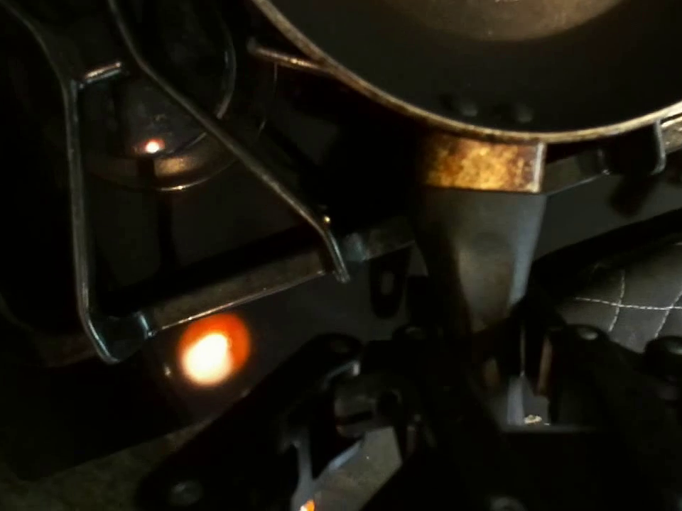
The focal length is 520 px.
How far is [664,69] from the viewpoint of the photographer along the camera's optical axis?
145 millimetres

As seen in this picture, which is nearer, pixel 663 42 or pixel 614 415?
pixel 614 415

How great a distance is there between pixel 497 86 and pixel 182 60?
0.434 ft

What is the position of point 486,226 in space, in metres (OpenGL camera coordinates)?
(0.041, 0.008, -0.143)

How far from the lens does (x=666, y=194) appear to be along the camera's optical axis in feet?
0.799

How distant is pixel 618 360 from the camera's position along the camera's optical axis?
108 millimetres

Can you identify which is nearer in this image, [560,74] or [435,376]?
[435,376]

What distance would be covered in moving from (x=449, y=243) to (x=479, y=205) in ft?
0.043

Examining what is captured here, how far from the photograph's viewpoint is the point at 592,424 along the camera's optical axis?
9.6cm

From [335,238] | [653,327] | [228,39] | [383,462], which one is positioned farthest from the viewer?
[383,462]

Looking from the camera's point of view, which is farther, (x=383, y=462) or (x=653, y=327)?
(x=383, y=462)

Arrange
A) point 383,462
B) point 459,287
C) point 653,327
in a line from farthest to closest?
point 383,462
point 653,327
point 459,287

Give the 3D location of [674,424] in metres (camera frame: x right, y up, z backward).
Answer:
(0.057, -0.029, -0.086)

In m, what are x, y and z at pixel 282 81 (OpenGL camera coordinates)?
(-0.025, 0.076, -0.229)

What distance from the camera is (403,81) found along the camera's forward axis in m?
0.139

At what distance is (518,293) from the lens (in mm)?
147

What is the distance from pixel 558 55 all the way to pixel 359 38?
66 mm

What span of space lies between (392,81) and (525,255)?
6.1cm

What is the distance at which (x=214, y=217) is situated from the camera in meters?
0.249

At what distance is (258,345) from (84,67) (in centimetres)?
14.9

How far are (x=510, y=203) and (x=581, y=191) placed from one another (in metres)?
0.123

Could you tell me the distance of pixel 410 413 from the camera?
0.327 feet

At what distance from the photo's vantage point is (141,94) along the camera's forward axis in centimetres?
21.3
